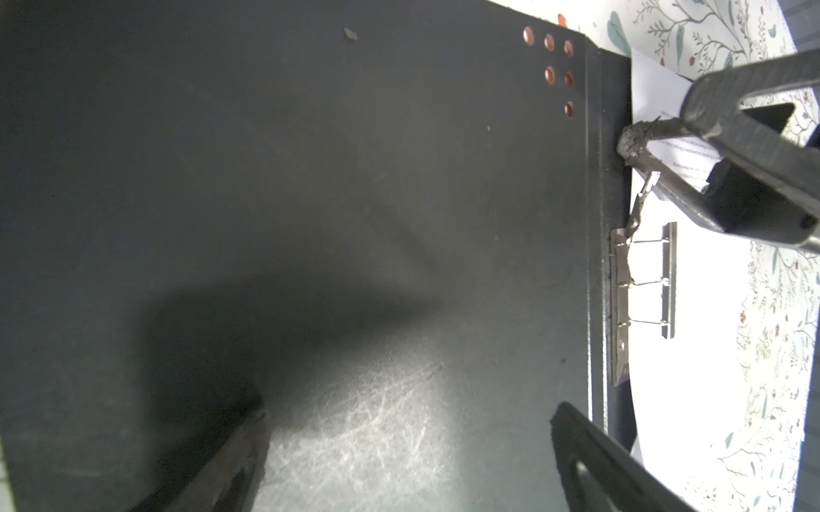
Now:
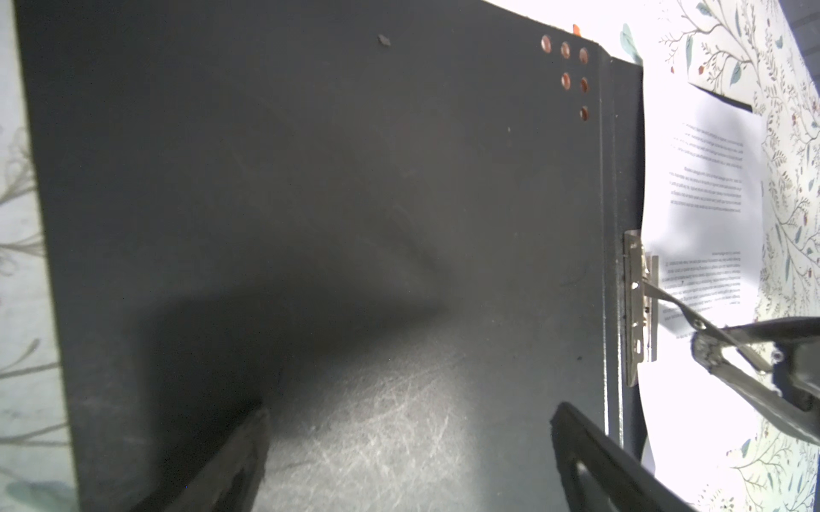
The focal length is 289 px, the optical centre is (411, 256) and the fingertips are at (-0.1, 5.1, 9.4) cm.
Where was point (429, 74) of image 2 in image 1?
[401, 70]
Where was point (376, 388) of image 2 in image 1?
[349, 402]
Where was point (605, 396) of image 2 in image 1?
[590, 397]
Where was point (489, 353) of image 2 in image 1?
[468, 361]
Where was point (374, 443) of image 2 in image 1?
[347, 458]
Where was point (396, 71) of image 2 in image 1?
[365, 67]
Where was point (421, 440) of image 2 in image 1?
[396, 453]
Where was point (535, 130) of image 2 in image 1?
[517, 128]
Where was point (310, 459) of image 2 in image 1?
[278, 479]
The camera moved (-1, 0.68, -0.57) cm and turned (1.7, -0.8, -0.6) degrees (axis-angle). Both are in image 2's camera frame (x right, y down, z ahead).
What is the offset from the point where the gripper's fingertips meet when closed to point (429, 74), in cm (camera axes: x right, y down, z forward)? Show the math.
In image 1: (401, 70)
Lens distortion: small
Without the rotation = (401, 70) rotated by (-1.7, 0.8, 0.6) degrees = (407, 82)
Disparity in x = 407 − 429 = -22 px
Pixels from centre = 407 − 411 = -4 px
Depth = (focal length × move right − pixels from centre × move ahead) / disparity = (289 × (-1) − (-4) × (-0.57)) / (-22) = (-289 − 2.28) / (-22) = -291.28 / (-22) = 13.2 cm
Right of the camera ≈ 0.8 cm
Down from the camera ≈ -7.8 cm
Offset = (right, down, depth) − fingertips = (0.8, -7.8, 13.2) − (-0.1, 5.1, 9.4) = (0.9, -12.9, 3.8) cm
Would the fingertips close on that exact spot? no
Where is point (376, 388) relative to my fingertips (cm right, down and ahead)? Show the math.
In image 1: (349, 402)
Lens distortion: small
Without the rotation = (349, 402) rotated by (-1.7, 0.8, 0.6) degrees = (351, 412)
Disparity in x = 351 − 376 = -25 px
Pixels from centre = 351 − 411 = -60 px
Depth = (focal length × move right − pixels from centre × move ahead) / disparity = (289 × (-1) − (-60) × (-0.57)) / (-25) = (-289 − 34.2) / (-25) = -323.2 / (-25) = 12.9 cm
Right of the camera ≈ -1.6 cm
Down from the camera ≈ 5.5 cm
Offset = (right, down, depth) − fingertips = (-1.6, 5.5, 12.9) − (-0.1, 5.1, 9.4) = (-1.5, 0.4, 3.5) cm
Would the fingertips close on that exact spot? no
